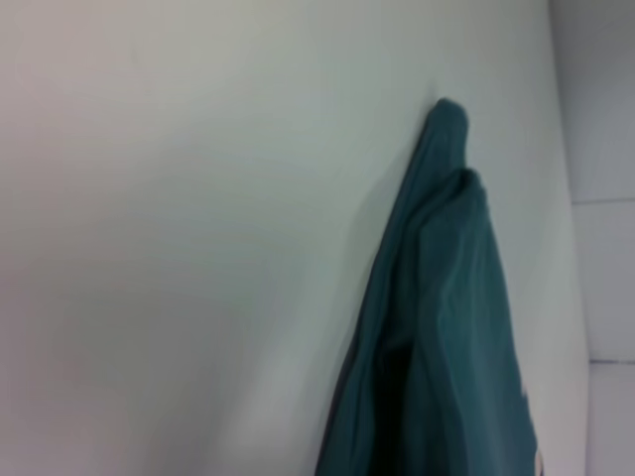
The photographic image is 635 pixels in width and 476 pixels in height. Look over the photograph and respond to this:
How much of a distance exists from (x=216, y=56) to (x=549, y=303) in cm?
62.7

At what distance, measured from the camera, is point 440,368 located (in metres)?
0.201

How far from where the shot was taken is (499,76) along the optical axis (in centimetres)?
49.2

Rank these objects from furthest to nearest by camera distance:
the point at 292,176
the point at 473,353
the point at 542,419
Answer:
1. the point at 542,419
2. the point at 473,353
3. the point at 292,176

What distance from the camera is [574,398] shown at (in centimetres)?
89.9

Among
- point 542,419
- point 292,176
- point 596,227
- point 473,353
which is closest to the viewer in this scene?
point 292,176

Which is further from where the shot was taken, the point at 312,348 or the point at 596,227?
the point at 596,227

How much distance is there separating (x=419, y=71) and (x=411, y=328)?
0.146m

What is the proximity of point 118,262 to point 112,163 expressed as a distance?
0.019m

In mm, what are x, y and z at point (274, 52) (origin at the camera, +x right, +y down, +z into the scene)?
(-11, -55, 177)

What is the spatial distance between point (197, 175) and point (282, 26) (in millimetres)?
66

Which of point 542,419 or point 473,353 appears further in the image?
point 542,419

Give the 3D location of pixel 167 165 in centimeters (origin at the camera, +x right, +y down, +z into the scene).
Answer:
(-3.1, -1.7, 13.2)

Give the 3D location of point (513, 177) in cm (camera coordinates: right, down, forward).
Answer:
(17.7, -5.7, 53.1)

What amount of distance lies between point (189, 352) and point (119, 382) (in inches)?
0.82

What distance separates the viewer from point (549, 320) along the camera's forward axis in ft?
2.249

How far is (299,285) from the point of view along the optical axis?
0.182 meters

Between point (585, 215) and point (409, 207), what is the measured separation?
832 millimetres

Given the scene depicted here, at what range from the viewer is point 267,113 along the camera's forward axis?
0.171m

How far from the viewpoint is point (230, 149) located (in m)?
0.154

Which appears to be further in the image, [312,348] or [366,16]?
[366,16]

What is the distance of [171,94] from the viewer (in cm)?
13.5

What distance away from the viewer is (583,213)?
99.0 centimetres
